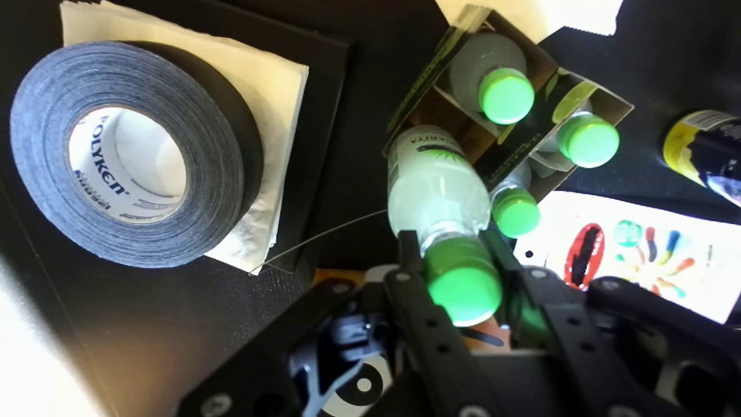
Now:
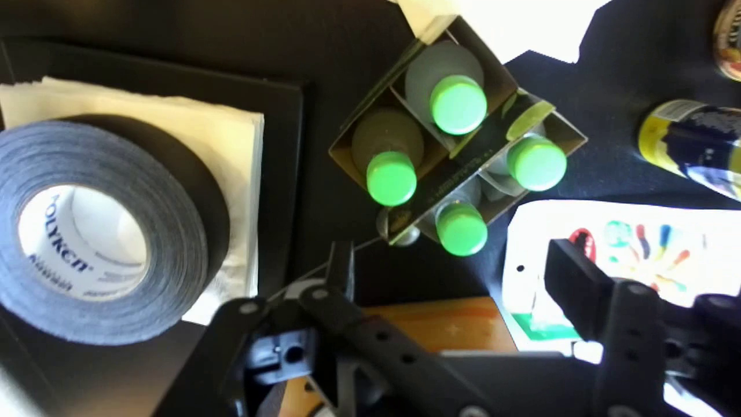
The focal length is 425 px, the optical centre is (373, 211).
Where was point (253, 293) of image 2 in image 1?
[273, 240]
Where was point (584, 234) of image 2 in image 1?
[596, 229]
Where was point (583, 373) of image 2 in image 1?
on the gripper
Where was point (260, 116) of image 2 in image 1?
[306, 68]
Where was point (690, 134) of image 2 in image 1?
[716, 144]
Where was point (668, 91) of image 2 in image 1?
[700, 101]
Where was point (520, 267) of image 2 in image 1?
[528, 253]
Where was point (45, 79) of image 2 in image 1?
[103, 2]
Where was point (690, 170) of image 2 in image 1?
[710, 179]
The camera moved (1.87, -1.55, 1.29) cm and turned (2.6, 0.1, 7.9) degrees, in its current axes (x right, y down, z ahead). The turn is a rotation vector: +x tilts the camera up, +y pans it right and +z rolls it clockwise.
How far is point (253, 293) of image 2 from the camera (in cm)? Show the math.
Same point in image 1: (273, 240)
Lens distortion: small
With the camera's turn undone = (273, 240) rotated by (-2.6, -0.1, -7.9) degrees = (278, 273)
Disparity in x = 278 - 253 = 25 px
Pixels from centre = 278 - 373 = -95 px
Depth = (focal length * move right - pixels from centre * move ahead) / disparity = (425 * 1.87 - (-95) * 1.29) / 25 = (794.75 - (-122.55)) / 25 = 917.3 / 25 = 36.7 cm
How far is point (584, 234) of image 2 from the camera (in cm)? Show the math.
Same point in image 1: (596, 229)
Lens distortion: small
With the camera's turn undone = (596, 229) rotated by (-2.6, -0.1, -7.9) degrees = (597, 217)
Disparity in y = 217 - 234 = -17 px
Pixels from centre = 217 - 211 = 6 px
Depth = (focal length * move down - pixels from centre * move ahead) / disparity = (425 * (-1.55) - 6 * 1.29) / (-17) = (-658.75 - 7.74) / (-17) = -666.49 / (-17) = 39.2 cm
